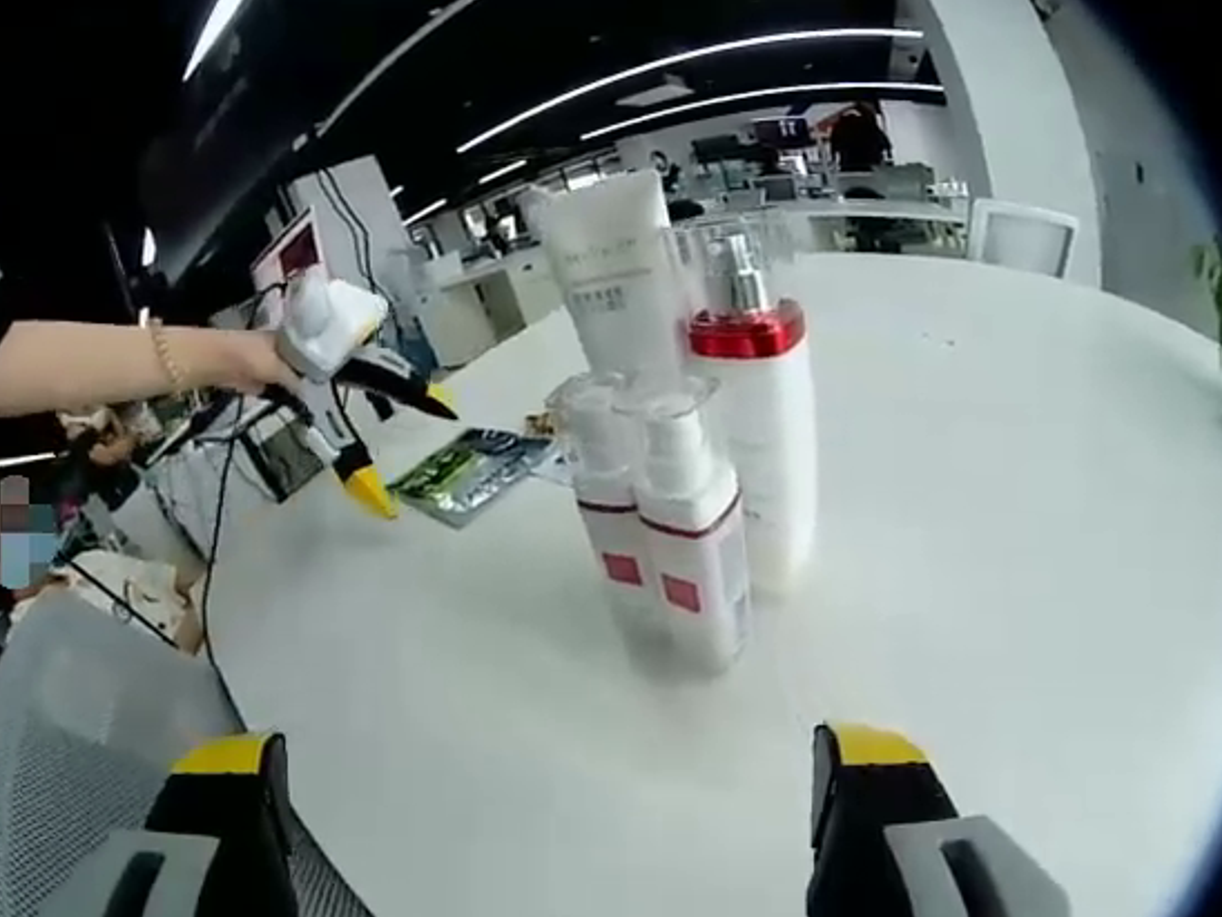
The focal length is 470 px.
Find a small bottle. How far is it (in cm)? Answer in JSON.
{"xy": [685, 483], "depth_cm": 13.4}
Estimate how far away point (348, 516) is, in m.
0.448
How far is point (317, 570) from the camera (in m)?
0.384
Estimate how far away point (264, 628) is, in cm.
34.0
